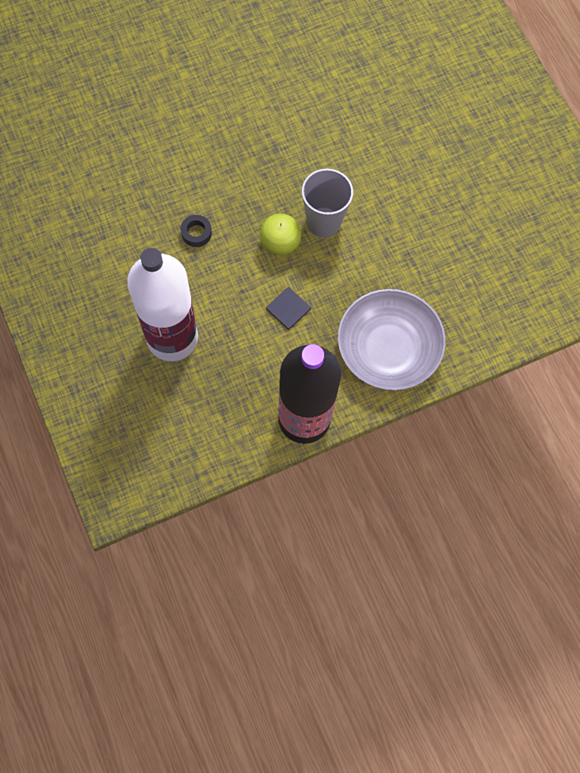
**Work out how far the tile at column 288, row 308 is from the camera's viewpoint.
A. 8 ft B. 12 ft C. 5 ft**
C

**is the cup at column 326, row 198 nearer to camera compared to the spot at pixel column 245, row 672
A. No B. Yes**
B

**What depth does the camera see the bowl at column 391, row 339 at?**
5 ft

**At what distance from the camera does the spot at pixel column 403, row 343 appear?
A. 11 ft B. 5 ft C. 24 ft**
B

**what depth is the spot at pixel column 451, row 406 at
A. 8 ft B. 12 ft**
A

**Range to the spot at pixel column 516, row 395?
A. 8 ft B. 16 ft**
A

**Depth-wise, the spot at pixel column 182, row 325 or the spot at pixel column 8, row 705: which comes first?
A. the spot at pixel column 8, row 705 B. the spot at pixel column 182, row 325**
B

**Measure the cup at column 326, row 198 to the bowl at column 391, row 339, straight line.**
1 ft

